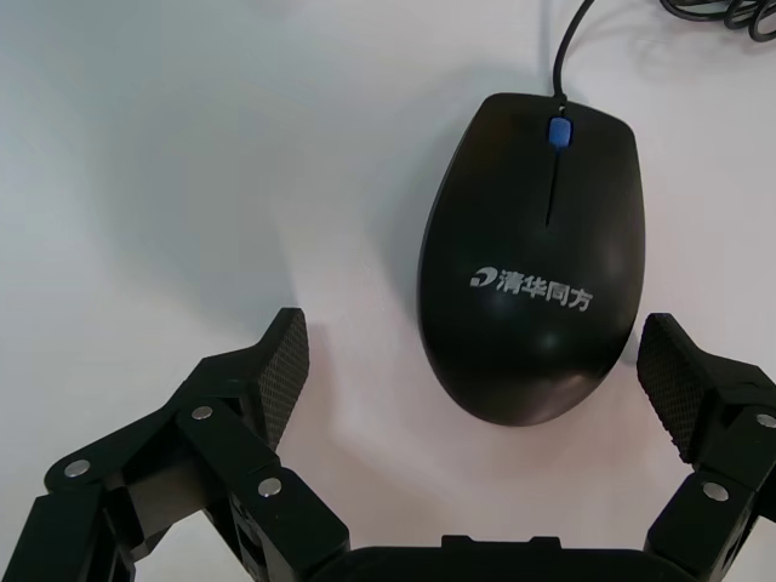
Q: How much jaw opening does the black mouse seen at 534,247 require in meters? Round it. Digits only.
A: 0.06
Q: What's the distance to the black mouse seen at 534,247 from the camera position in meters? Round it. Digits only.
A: 0.14
